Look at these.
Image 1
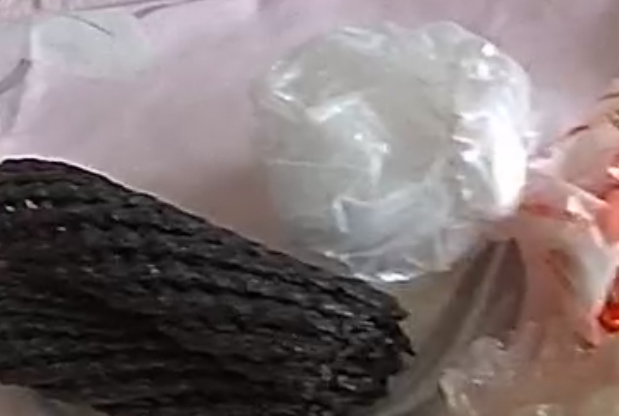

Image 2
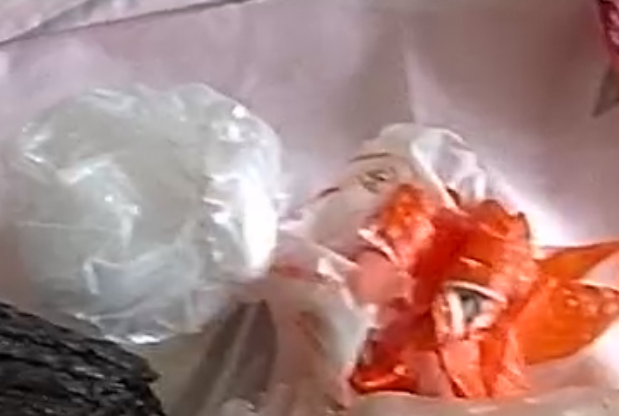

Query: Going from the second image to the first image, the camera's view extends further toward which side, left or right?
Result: Left.
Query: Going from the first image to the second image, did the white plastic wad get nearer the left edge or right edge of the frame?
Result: Left edge.
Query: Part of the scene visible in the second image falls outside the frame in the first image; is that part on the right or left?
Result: Right.
